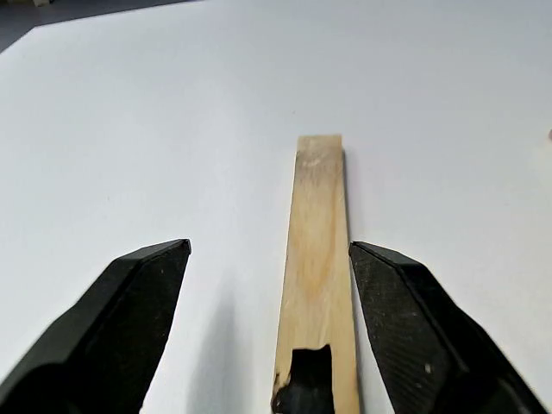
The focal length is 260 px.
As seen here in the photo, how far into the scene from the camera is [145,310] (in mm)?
70

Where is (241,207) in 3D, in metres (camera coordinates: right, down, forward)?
(-0.019, -0.010, 0.145)

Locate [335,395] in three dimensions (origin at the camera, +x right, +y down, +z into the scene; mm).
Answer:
(19, 54, 84)

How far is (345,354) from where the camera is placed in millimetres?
91

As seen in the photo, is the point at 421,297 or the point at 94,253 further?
the point at 94,253

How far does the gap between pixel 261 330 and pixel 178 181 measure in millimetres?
104

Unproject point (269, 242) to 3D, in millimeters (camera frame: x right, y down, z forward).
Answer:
(-3, 8, 130)

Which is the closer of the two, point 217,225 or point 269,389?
point 269,389

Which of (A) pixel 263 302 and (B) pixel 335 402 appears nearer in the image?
(B) pixel 335 402

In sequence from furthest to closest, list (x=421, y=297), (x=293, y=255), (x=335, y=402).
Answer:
(x=293, y=255) > (x=335, y=402) > (x=421, y=297)

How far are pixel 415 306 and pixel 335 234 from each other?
5.9cm

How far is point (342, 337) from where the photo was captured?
0.094m

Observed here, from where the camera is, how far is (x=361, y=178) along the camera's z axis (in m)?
0.149

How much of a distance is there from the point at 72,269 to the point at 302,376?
123mm

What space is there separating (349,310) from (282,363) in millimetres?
31

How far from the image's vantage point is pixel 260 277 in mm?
120

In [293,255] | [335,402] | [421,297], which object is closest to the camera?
[421,297]

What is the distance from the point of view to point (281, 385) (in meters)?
0.087

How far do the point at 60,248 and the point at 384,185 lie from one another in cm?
17.9

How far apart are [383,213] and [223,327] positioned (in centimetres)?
9.5

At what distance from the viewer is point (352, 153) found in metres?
0.161

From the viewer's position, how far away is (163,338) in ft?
0.264

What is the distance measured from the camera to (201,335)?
0.108m
